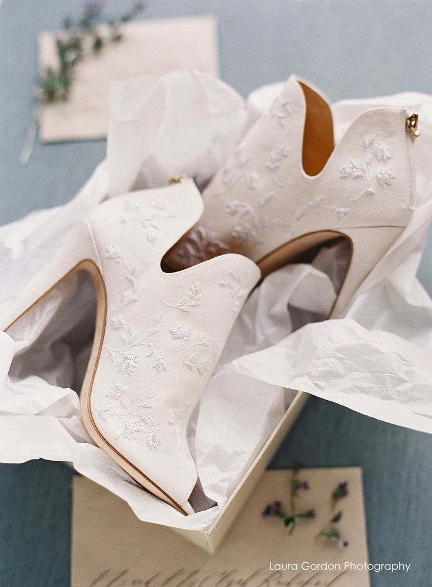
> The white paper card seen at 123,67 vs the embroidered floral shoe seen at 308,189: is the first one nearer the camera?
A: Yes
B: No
B
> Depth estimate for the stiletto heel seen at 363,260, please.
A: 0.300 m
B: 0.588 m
B
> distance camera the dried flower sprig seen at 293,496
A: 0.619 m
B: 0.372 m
A
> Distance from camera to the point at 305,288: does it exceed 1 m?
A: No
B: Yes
A
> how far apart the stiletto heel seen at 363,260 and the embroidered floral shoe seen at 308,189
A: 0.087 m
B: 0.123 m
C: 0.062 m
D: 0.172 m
C
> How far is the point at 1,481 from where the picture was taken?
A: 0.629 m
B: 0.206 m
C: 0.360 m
A
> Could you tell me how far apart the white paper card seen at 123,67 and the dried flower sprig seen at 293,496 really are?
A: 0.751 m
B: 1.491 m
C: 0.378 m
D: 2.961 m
C
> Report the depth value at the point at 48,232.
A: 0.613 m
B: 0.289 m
A
